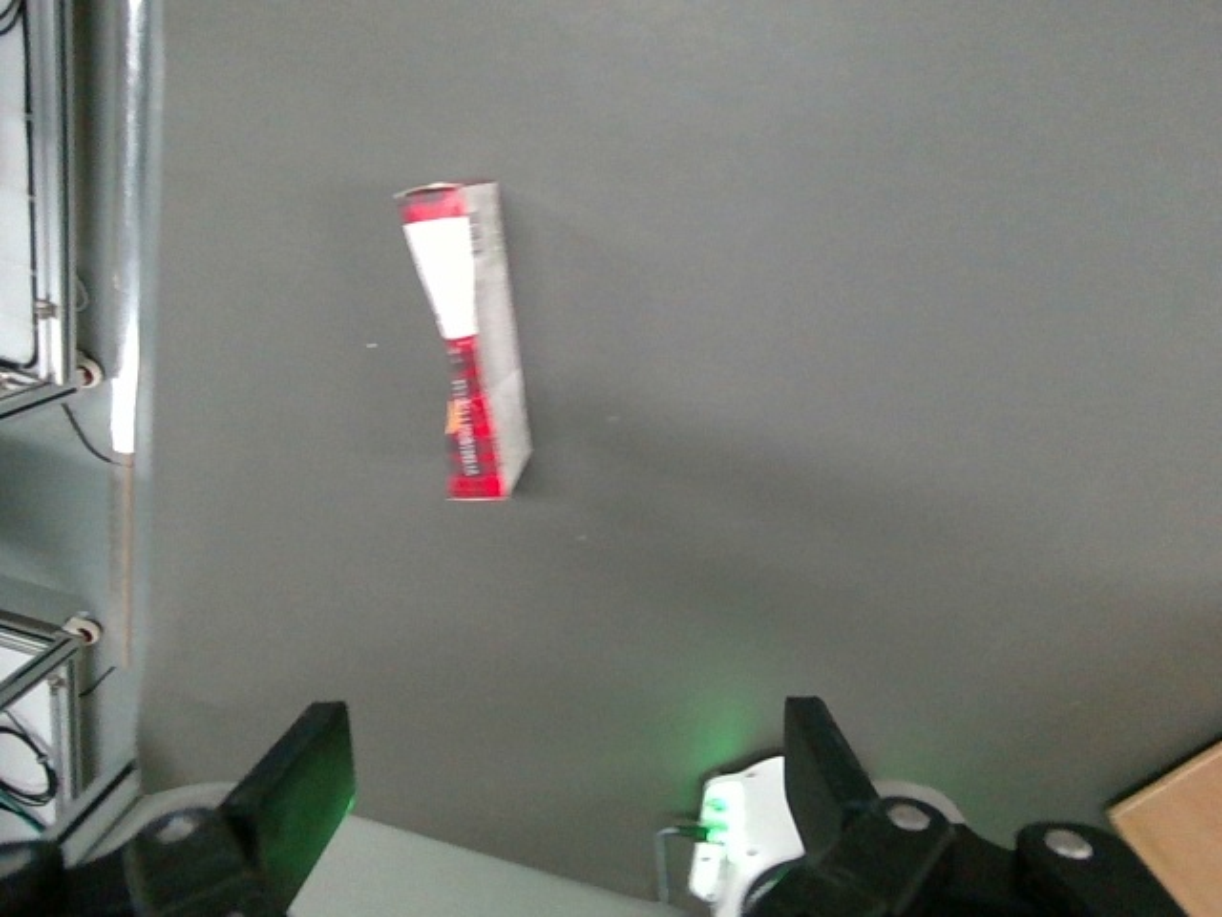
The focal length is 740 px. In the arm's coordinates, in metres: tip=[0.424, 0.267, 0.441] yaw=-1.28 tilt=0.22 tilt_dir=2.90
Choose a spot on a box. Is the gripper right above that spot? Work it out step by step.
Box: pixel (451, 220)
Spot straight below the gripper: (660, 338)
Gap right in the picture ~ -0.127 m
Gap up in the picture ~ 0.092 m
Picture right, in the arm's axes = (cos(yaw), sin(yaw)) = (cos(-1.28), sin(-1.28)) = (0.287, -0.958)
Picture up, in the arm's axes = (-sin(yaw), cos(yaw)) = (0.958, 0.287)
Move = gap right * picture right + gap up * picture up = -0.127 * (0.287, -0.958) + 0.092 * (0.958, 0.287) = (0.052, 0.148) m
Target = tip + move = (0.424, 0.267) + (0.052, 0.148) = (0.476, 0.415) m
Length of the move = sqrt(0.052**2 + 0.148**2) = 0.157 m
Lined up (within 0.02 m)? 0.157 >= 0.02, so no
